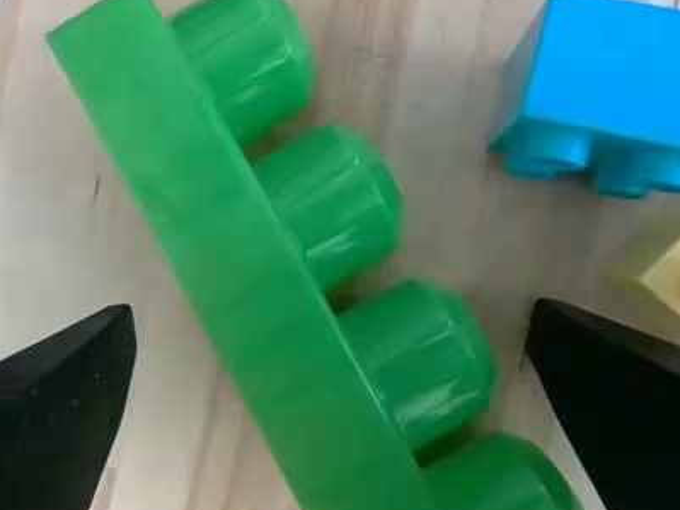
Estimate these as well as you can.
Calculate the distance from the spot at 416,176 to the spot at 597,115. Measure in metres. Around 0.039 metres.
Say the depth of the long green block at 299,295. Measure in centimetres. Around 8.0 centimetres.
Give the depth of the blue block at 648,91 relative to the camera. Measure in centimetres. Around 7.6 centimetres.
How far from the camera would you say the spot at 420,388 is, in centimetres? Around 8.7 centimetres.
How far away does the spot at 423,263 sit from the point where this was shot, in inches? Around 4.3 inches.
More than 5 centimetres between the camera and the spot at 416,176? Yes.
